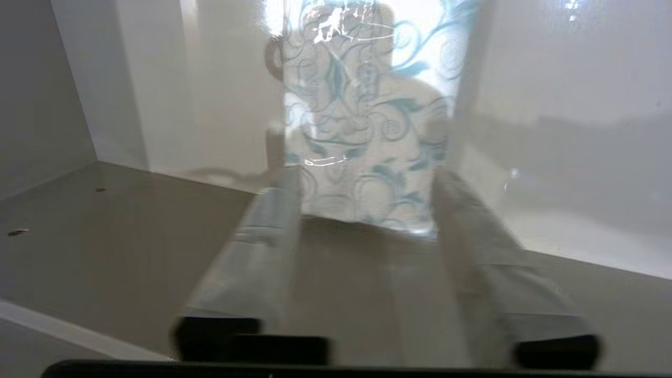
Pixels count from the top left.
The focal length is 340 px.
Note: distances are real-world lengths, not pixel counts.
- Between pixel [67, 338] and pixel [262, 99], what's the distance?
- 18.3 cm
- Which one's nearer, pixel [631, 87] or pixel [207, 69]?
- pixel [631, 87]
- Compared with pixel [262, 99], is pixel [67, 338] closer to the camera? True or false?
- true
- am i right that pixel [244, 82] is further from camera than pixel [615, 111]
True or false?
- true
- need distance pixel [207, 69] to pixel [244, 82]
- 3.1 cm
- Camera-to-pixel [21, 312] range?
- 17.4 cm
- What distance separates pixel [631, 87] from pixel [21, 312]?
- 35.1 cm
